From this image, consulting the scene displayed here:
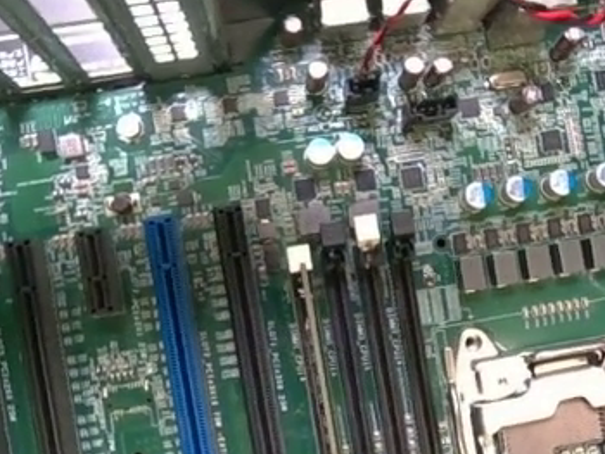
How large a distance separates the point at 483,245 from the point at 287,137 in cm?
7.0

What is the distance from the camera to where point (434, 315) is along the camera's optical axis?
0.212 m

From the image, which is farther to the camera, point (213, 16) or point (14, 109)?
point (14, 109)

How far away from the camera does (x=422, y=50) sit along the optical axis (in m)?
0.221

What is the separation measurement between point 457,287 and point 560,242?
0.035 meters

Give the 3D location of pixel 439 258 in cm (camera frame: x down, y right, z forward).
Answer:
(1.0, 4.4, 21.4)

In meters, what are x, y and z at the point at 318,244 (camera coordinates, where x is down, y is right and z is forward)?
(0.006, 0.005, 0.209)

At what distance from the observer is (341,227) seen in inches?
7.65

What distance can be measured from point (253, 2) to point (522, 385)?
145mm

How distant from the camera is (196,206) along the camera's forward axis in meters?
0.214

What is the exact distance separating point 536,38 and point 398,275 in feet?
0.287

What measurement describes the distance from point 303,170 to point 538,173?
7.5 centimetres

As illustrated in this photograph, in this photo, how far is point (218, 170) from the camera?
0.216 m

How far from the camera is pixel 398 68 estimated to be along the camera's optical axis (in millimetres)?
220

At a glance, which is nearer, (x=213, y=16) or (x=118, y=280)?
(x=213, y=16)

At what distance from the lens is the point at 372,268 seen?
0.207m

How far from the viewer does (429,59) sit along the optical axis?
22.1cm

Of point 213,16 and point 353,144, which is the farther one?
point 353,144

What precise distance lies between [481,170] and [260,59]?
0.078 m

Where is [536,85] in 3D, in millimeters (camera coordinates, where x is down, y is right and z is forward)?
(-43, 72, 211)

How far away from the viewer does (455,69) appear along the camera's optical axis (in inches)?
8.72
